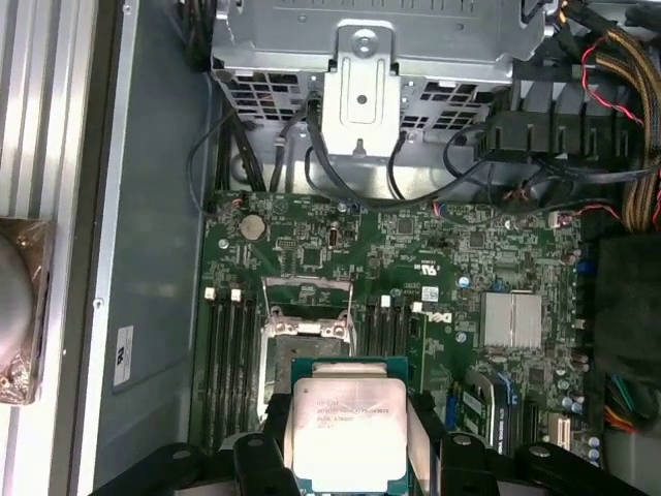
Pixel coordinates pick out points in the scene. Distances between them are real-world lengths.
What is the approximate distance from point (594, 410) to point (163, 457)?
328 mm

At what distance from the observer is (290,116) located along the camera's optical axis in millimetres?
335

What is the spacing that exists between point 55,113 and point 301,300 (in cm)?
27.9

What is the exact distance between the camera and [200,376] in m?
0.326

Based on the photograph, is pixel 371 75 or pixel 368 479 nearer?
pixel 368 479

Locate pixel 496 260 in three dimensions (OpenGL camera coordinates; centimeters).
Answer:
(13.6, -0.7, -32.9)

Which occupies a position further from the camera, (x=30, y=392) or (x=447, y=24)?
(x=30, y=392)

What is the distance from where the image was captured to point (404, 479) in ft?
0.502

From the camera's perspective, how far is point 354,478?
0.499ft

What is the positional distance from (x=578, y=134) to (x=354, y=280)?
0.184m

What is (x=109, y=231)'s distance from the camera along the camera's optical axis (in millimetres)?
185

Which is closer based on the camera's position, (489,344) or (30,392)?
(489,344)

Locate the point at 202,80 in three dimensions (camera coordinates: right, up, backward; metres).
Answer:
(-0.097, 0.134, -0.317)

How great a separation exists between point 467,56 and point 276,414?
24.0 centimetres

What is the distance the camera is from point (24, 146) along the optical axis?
364 millimetres

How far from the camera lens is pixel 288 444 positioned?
13.5 cm

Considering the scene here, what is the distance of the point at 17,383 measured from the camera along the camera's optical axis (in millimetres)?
342

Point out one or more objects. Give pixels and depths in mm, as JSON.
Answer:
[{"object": "cpu", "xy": [346, 435], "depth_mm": 152}]
